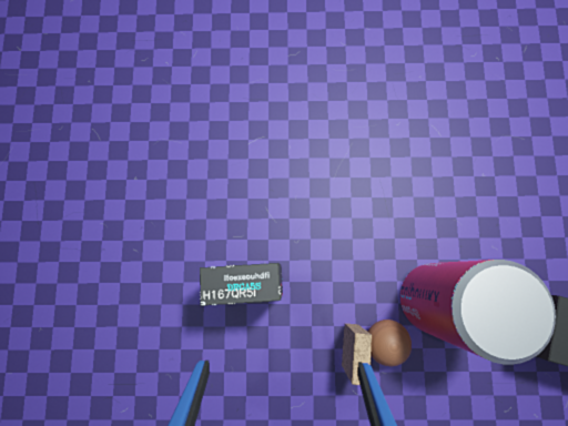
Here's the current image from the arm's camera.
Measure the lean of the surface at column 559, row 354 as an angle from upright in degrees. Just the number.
90
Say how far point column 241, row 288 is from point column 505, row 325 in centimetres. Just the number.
17.5
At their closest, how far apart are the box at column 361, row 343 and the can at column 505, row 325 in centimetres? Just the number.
4.4
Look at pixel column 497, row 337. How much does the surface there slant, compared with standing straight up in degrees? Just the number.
90
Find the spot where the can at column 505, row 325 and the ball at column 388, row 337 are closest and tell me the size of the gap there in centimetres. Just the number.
1.0
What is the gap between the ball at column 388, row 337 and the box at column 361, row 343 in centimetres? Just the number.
0.4
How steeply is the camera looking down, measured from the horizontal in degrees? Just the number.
81
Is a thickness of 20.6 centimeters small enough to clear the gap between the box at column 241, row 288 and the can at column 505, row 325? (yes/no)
No
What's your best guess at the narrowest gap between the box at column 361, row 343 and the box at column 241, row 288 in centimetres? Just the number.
6.5
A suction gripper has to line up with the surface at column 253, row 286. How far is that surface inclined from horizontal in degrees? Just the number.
0
